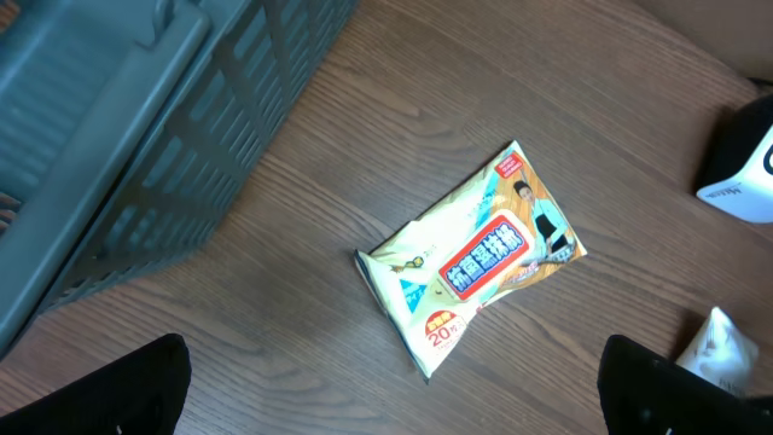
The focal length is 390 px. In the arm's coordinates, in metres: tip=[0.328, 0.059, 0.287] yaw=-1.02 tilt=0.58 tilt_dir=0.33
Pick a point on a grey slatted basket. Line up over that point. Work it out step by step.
Grey slatted basket: at (149, 98)
Where the gripper would land: (342, 283)
Error right in the picture ≈ -0.076 m
Error up in the picture ≈ 0.077 m
Picture right, in the arm's axes = (cos(yaw), sin(yaw)) = (cos(-1.02), sin(-1.02)) = (0.523, -0.852)
Picture up, in the arm's axes = (-sin(yaw), cos(yaw)) = (0.852, 0.523)
Move = error right · picture right + error up · picture up = -0.076 · (0.523, -0.852) + 0.077 · (0.852, 0.523) = (0.026, 0.105) m
Target = tip + move = (0.328, 0.059) + (0.026, 0.105) = (0.354, 0.164) m
Length of the move = √(0.026² + 0.105²) = 0.108 m
Lined up to begin with (within 0.02 m)? 0.108 ≥ 0.02, so no
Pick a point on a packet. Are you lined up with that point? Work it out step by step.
Packet: at (492, 239)
Where the gripper would land: (342, 283)
Error right in the picture ≈ 0.136 m
Error up in the picture ≈ 0.044 m
Picture right, in the arm's axes = (cos(yaw), sin(yaw)) = (cos(-1.02), sin(-1.02)) = (0.523, -0.852)
Picture up, in the arm's axes = (-sin(yaw), cos(yaw)) = (0.852, 0.523)
Move = error right · picture right + error up · picture up = 0.136 · (0.523, -0.852) + 0.044 · (0.852, 0.523) = (0.109, -0.093) m
Target = tip + move = (0.328, 0.059) + (0.109, -0.093) = (0.437, -0.034) m
Length of the move = √(0.109² + (-0.093)²) = 0.143 m
Lined up (within 0.02 m)? 0.143 ≥ 0.02, so no
